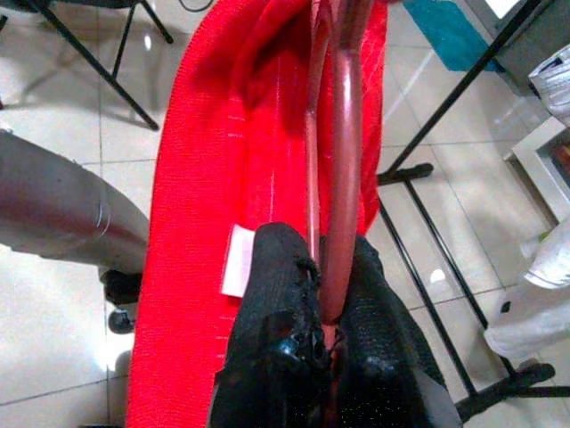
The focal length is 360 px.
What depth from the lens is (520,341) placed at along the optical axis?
26.55 inches

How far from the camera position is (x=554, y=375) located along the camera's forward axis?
37.24 inches

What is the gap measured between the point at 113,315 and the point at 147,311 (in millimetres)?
738

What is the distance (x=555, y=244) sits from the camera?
0.539 meters

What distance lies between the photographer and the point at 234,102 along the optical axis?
0.147m

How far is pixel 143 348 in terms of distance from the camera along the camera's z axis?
114mm

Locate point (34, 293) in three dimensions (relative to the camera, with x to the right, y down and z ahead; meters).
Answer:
(-0.534, 0.180, 0.766)

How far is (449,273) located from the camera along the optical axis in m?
1.027

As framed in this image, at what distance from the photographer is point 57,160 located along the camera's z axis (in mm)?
328

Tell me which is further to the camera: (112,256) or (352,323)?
(112,256)

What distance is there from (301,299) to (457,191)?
1286 mm

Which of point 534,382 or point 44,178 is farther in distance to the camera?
point 534,382

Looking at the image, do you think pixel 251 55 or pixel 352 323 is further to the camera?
pixel 251 55

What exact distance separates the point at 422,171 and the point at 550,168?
0.462m

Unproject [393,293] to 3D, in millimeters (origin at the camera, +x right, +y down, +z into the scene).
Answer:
(20, 16, 67)

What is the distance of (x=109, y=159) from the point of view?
97.7 centimetres

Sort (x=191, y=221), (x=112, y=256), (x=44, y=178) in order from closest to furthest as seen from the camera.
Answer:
(x=191, y=221)
(x=44, y=178)
(x=112, y=256)

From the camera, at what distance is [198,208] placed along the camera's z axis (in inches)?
5.31

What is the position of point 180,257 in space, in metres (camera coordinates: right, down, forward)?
(-0.037, 0.017, 0.127)

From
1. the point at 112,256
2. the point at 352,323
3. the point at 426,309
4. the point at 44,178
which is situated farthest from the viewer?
the point at 426,309

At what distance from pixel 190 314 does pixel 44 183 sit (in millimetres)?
258

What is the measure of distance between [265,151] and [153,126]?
98.8cm

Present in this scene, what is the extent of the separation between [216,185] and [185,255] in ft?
0.095
